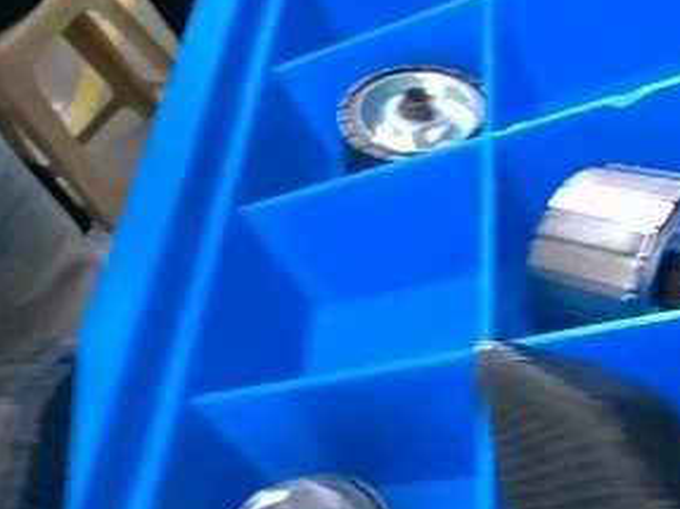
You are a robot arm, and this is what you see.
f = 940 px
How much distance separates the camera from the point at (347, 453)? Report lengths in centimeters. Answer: Close to 17.2 centimeters.
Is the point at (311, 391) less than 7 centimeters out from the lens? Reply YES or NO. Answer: NO.
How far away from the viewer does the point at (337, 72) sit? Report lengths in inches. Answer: Approximately 9.3 inches.
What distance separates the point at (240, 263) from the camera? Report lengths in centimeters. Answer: Somewhere near 19.8 centimeters.
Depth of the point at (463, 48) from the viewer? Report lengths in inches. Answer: The camera is 8.9 inches from the point at (463, 48).
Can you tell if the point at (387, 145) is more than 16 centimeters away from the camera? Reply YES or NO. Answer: YES.
